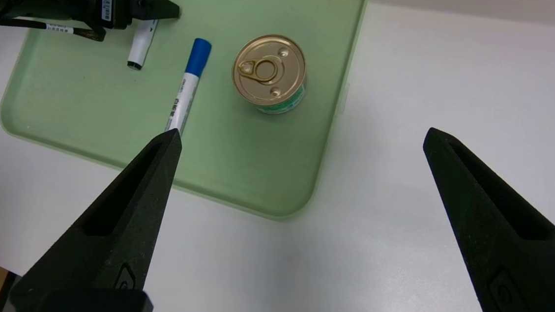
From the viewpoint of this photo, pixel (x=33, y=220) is 13.6 in away.
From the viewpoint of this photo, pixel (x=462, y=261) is 10.2 in away.
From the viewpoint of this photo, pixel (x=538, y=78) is 10.6 in away.
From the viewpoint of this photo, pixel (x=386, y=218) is 10.9 in away.
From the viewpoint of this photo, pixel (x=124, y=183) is 3.5 in away.
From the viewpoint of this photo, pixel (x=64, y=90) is 14.3 in away.
